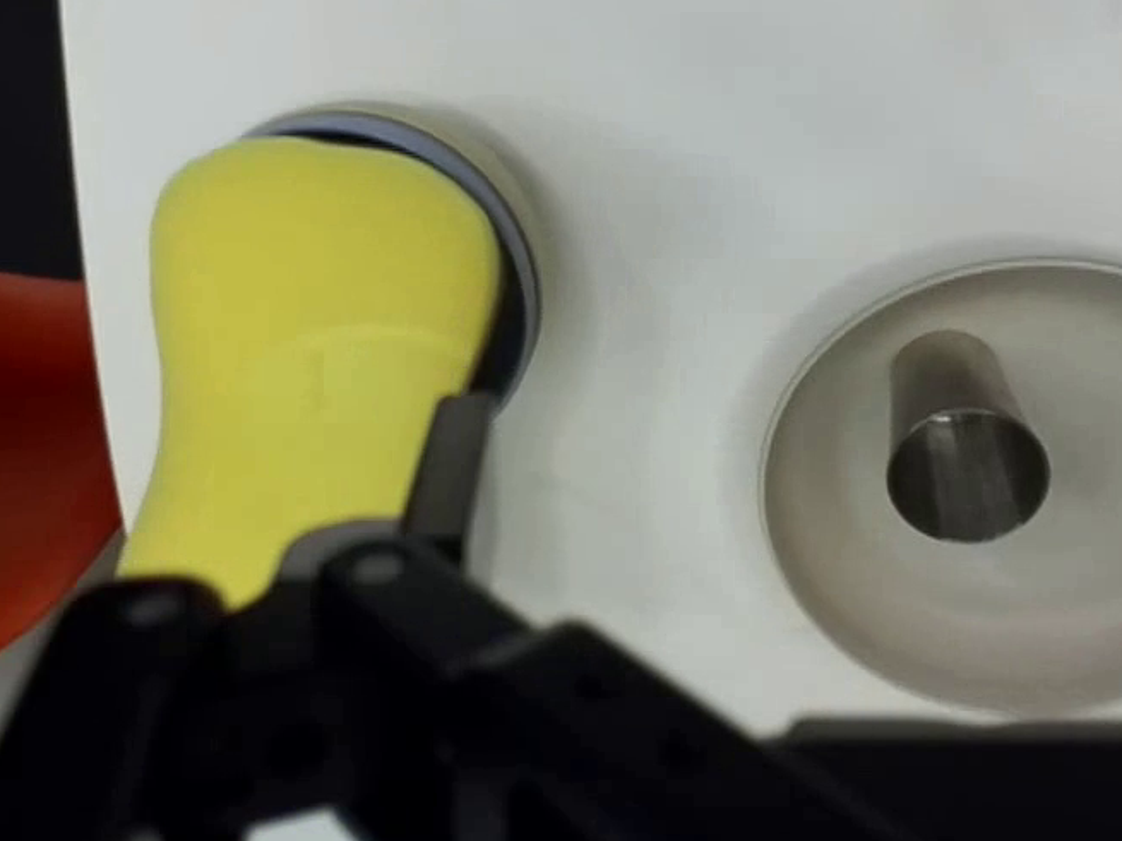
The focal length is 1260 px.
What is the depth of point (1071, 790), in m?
0.091
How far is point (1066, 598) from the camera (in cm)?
57.7
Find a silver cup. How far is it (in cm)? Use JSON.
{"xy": [966, 456], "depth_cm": 47.1}
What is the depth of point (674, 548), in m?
0.620
